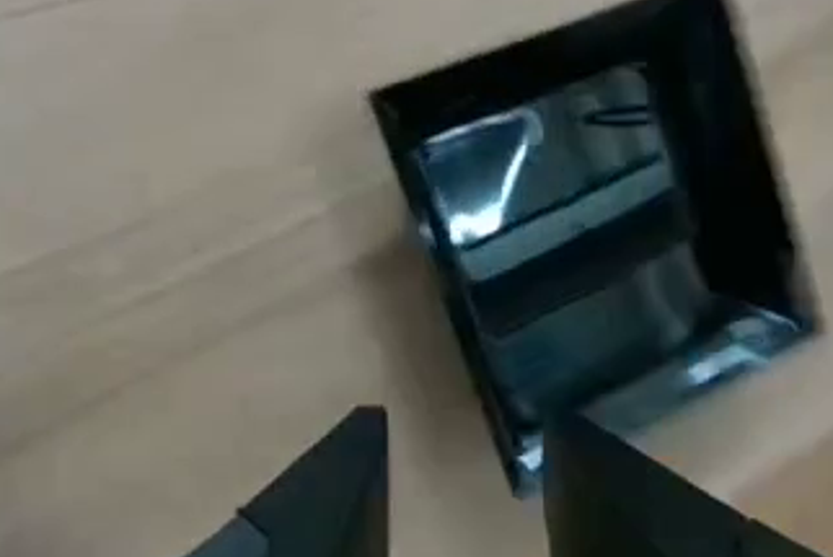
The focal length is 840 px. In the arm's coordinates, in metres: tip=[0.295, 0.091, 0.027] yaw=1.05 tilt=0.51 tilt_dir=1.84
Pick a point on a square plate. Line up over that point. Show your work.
Square plate: pixel (591, 224)
Going straight down, the gripper lands at: (415, 431)
Gap right in the picture ≈ 0.027 m
Gap up in the picture ≈ 0.033 m
Picture right, in the arm's axes = (cos(yaw), sin(yaw)) = (cos(1.05), sin(1.05)) = (0.498, 0.867)
Picture up, in the arm's axes = (-sin(yaw), cos(yaw)) = (-0.867, 0.498)
Move = gap right * picture right + gap up * picture up = 0.027 * (0.498, 0.867) + 0.033 * (-0.867, 0.498) = (-0.015, 0.040) m
New position = tip + move = (0.295, 0.091) + (-0.015, 0.040) = (0.280, 0.131) m
Length of the move = sqrt((-0.015)^2 + 0.040^2) = 0.043 m
Lined up before moving (within 0.02 m)? 0.043 >= 0.02, so no
